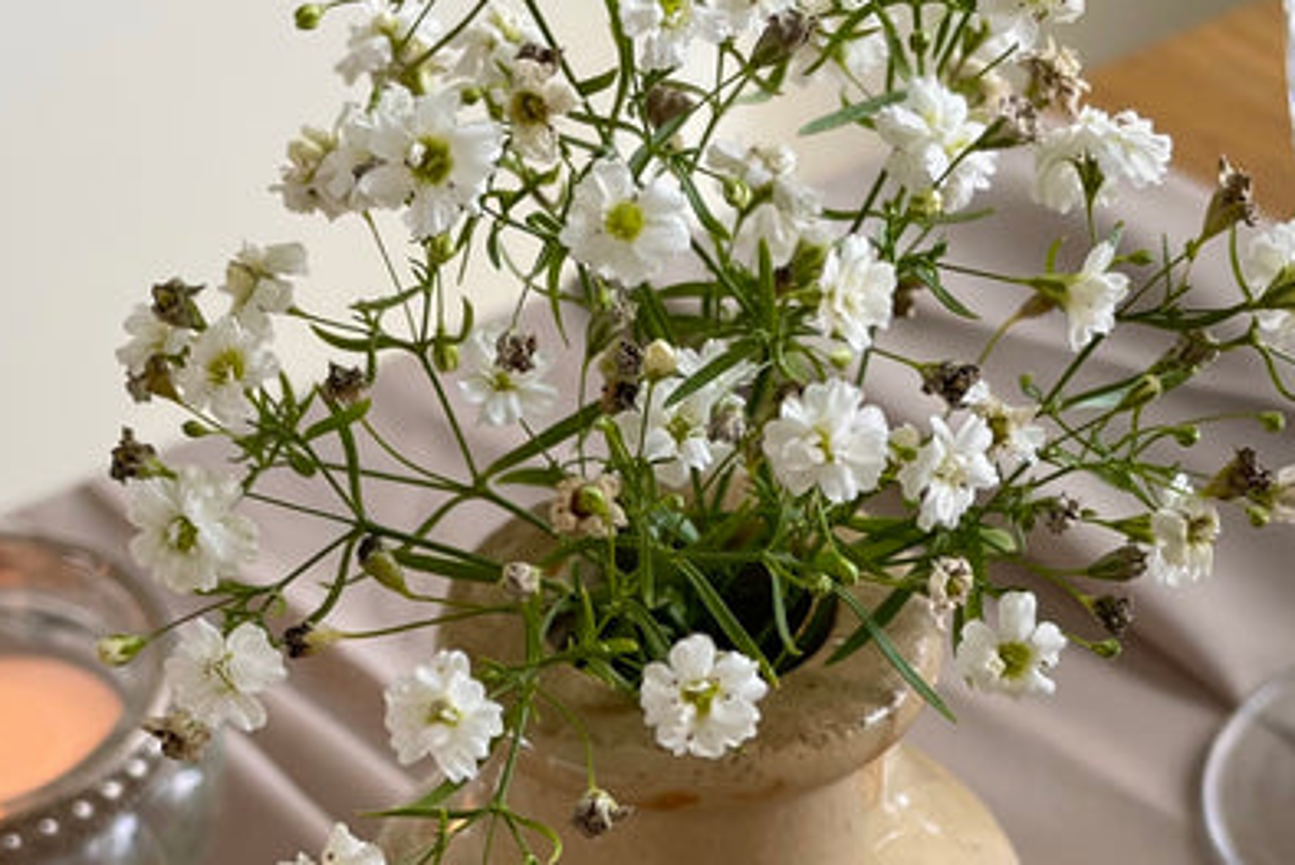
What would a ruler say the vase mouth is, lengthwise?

4.4 centimetres.

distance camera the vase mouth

37.4 centimetres.

